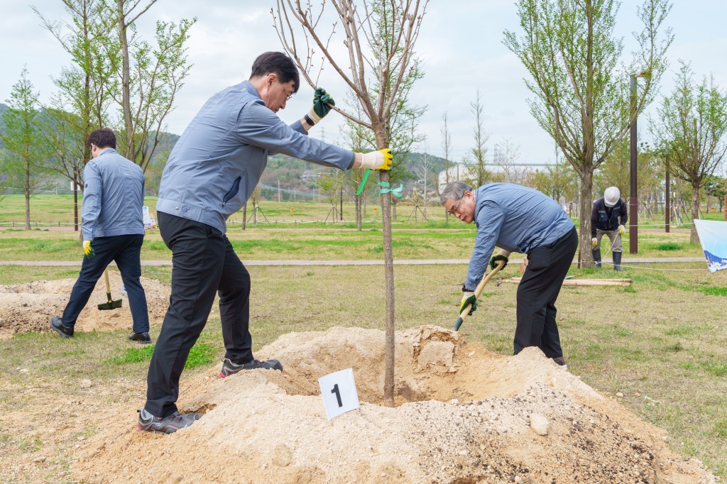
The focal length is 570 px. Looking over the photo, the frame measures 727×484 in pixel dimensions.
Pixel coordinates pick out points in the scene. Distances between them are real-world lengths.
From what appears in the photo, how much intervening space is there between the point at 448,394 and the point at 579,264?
877 cm

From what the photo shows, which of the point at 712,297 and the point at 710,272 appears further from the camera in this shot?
the point at 710,272

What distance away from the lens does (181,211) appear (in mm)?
3082

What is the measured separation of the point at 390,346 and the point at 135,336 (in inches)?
128

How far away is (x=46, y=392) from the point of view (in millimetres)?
4184

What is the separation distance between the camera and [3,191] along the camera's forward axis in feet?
114

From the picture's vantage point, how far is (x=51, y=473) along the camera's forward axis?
9.56 feet

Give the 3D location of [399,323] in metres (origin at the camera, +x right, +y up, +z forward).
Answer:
(0.41, -0.94, 6.55)

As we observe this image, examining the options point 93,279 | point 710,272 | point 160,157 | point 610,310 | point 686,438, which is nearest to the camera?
point 686,438

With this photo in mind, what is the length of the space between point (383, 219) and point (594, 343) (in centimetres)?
330

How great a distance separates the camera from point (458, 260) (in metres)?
14.5

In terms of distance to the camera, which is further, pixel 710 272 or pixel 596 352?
pixel 710 272

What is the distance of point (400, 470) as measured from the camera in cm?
262

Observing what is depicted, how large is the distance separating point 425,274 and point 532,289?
23.4 feet

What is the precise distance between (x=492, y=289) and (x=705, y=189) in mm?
46153

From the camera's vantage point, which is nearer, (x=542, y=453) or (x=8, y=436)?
(x=542, y=453)

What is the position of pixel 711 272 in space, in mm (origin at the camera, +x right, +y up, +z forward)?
(6234, -541, 10258)

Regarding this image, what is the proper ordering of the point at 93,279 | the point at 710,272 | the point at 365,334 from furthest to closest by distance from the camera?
the point at 710,272 > the point at 93,279 > the point at 365,334

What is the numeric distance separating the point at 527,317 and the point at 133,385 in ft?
9.97

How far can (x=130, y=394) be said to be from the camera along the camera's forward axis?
13.7 feet

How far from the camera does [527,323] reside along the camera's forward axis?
4.30 metres

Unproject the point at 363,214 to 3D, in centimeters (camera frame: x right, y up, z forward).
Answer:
(3, 212, 4438)

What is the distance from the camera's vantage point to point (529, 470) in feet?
8.90
